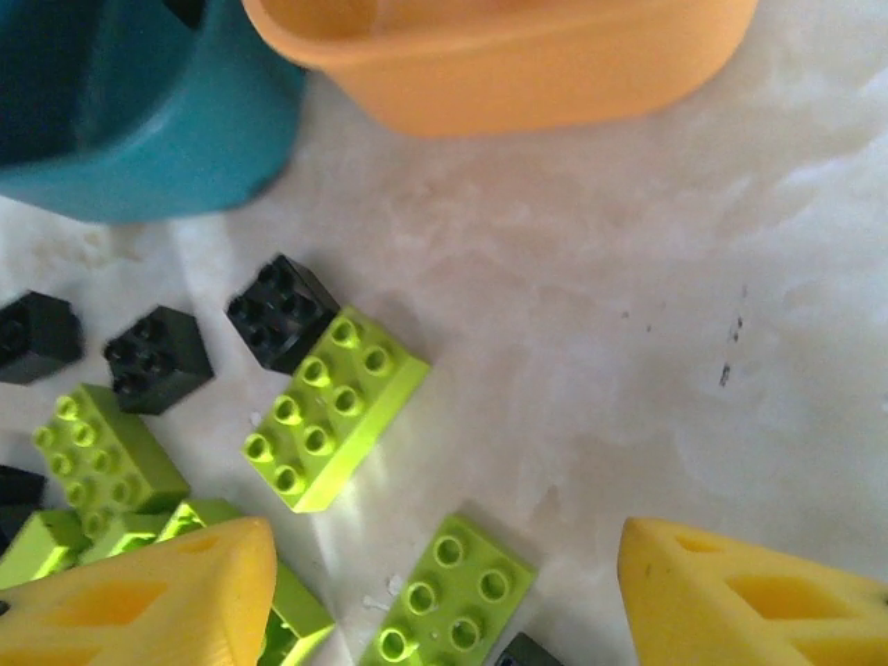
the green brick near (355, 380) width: 3.5 cm.
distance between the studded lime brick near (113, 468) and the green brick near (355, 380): 10.5 cm.
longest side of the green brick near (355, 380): 6.1 cm.
